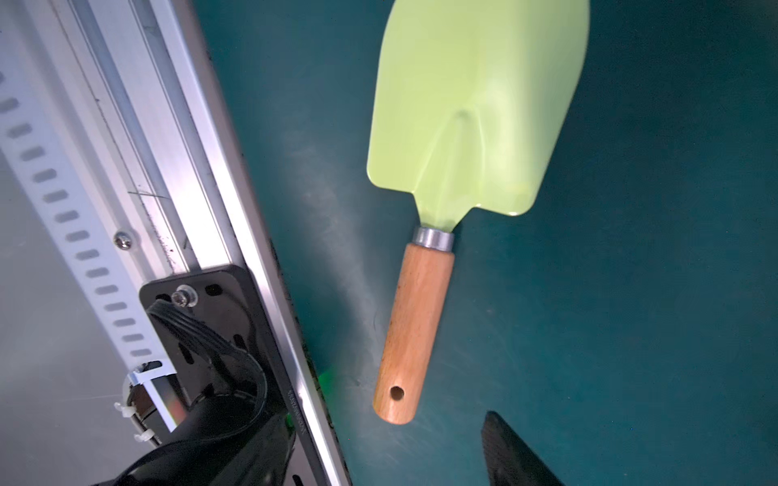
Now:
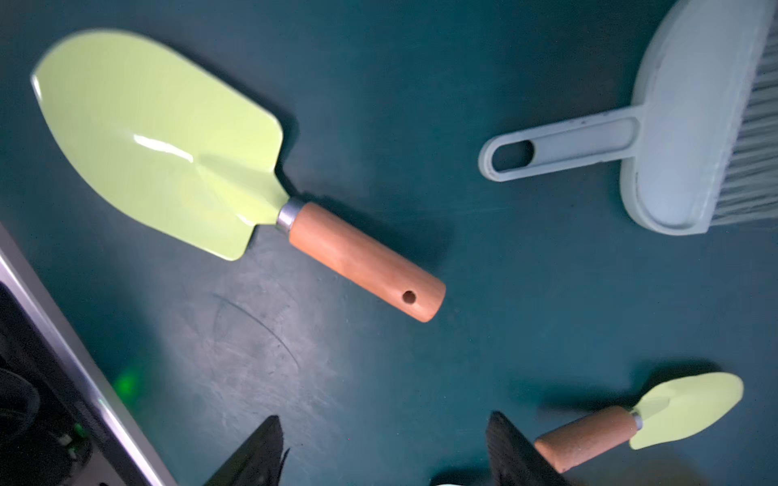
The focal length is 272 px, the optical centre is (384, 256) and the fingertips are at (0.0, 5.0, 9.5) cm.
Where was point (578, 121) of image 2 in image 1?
out of view
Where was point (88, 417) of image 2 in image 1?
[295, 407]
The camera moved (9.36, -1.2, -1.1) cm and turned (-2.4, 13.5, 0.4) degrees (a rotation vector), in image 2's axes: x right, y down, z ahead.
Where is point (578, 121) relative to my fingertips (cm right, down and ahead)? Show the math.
In image 1: out of view, so can't triangulate
Depth ≈ 13.1 cm
Right of the camera ≈ 9.3 cm
Down from the camera ≈ -6.1 cm
From the fingertips = (right, down, depth) - fingertips = (9.3, -6.1, 13.1) - (0.0, 5.0, 9.5) = (9.3, -11.1, 3.6) cm
If I closed now, would that point be between the fingertips? no
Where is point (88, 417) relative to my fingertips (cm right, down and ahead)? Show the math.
In image 1: (295, 407)
Lens distortion: small
Without the rotation = (295, 407) rotated by (2.4, -13.5, -0.4) degrees = (221, 409)
Parallax in x = 221 - 88 = 133 px
Pixels from centre = 221 - 384 = -163 px
Depth = (focal length × move right - pixels from centre × move ahead) / parallax = (272 × 9.36 - (-163) × (-1.1)) / 133 = (2545.92 - 179.3) / 133 = 2366.62 / 133 = 17.8 cm
Right of the camera ≈ -19.5 cm
Down from the camera ≈ 9.9 cm
From the fingertips = (right, down, depth) - fingertips = (-19.5, 9.9, 17.8) - (0.0, 5.0, 9.5) = (-19.5, 4.9, 8.3) cm
If I closed now, would that point be between the fingertips? no
